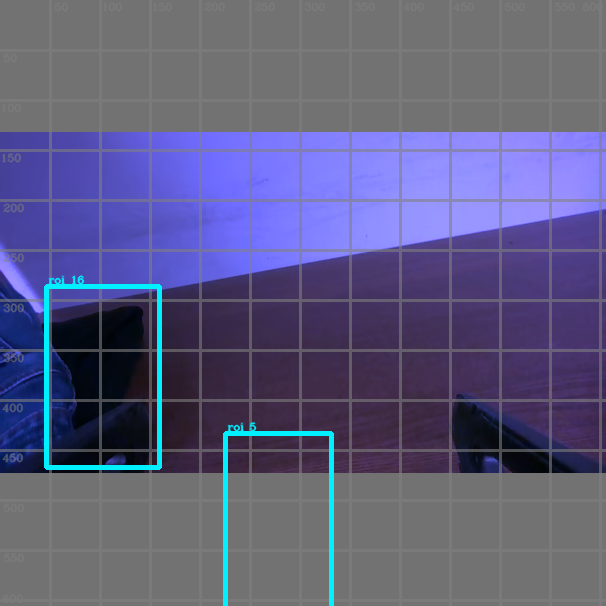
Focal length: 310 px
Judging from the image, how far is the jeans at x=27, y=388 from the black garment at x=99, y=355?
Around 12.2 centimeters.
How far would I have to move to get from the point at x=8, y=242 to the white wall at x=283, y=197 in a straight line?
Straight line: 53.3 centimeters.
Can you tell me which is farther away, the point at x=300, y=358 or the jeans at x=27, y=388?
The point at x=300, y=358 lies farther out.
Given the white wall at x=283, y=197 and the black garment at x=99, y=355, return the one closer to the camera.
Should be the black garment.
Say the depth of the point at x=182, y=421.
The camera is 33.1 centimeters from the point at x=182, y=421.
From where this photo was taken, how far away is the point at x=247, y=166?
The point at x=247, y=166 sits about 53.7 centimeters away.
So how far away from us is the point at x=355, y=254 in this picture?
The point at x=355, y=254 sits about 62.6 centimeters away.
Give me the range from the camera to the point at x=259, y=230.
Depth: 59.4 centimeters.
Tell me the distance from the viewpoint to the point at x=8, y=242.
58.2 centimeters or so.
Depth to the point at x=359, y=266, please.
Around 58.0 centimeters.
